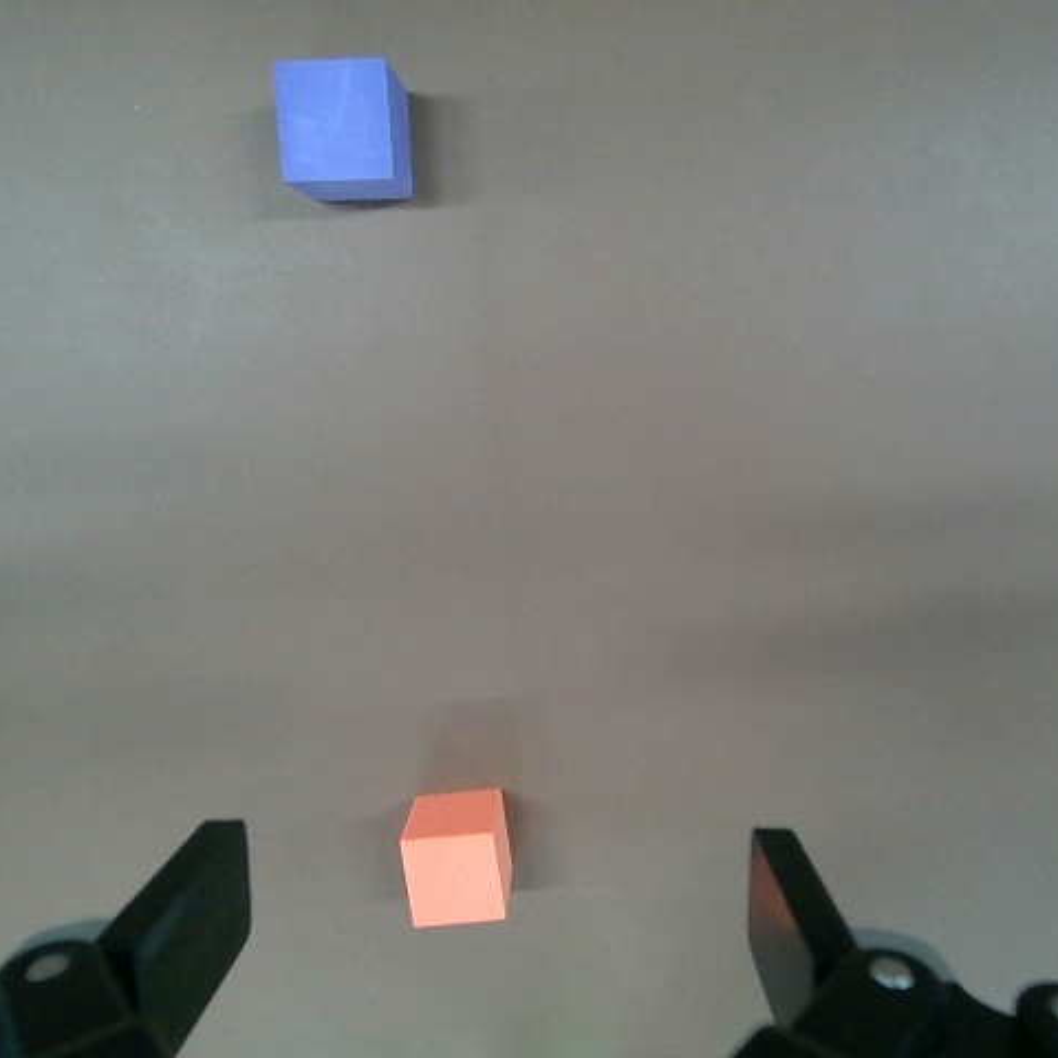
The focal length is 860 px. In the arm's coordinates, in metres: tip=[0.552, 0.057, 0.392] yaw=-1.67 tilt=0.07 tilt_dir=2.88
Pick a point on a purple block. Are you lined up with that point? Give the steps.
Purple block: at (340, 126)
Where the gripper would land: (546, 514)
Offset right in the picture ≈ -0.105 m
Offset up in the picture ≈ 0.220 m
Picture right, in the arm's axes = (cos(yaw), sin(yaw)) = (cos(-1.67), sin(-1.67)) = (-0.099, -0.995)
Picture up, in the arm's axes = (-sin(yaw), cos(yaw)) = (0.995, -0.099)
Move = offset right × picture right + offset up × picture up = -0.105 × (-0.099, -0.995) + 0.220 × (0.995, -0.099) = (0.229, 0.083) m
Goal = tip + move = (0.552, 0.057) + (0.229, 0.083) = (0.781, 0.140) m
Length of the move = √(0.229² + 0.083²) = 0.244 m
Lined up (within 0.02 m)? 0.244 ≥ 0.02, so no
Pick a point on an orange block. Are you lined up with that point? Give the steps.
Orange block: at (455, 856)
Where the gripper would land: (546, 514)
Offset right in the picture ≈ -0.060 m
Offset up in the picture ≈ -0.210 m
Picture right, in the arm's axes = (cos(yaw), sin(yaw)) = (cos(-1.67), sin(-1.67)) = (-0.099, -0.995)
Picture up, in the arm's axes = (-sin(yaw), cos(yaw)) = (0.995, -0.099)
Move = offset right × picture right + offset up × picture up = -0.060 × (-0.099, -0.995) + (-0.210) × (0.995, -0.099) = (-0.203, 0.080) m
Goal = tip + move = (0.552, 0.057) + (-0.203, 0.080) = (0.349, 0.137) m
Length of the move = √((-0.203)² + 0.080²) = 0.218 m
Lined up (within 0.02 m)? 0.218 ≥ 0.02, so no
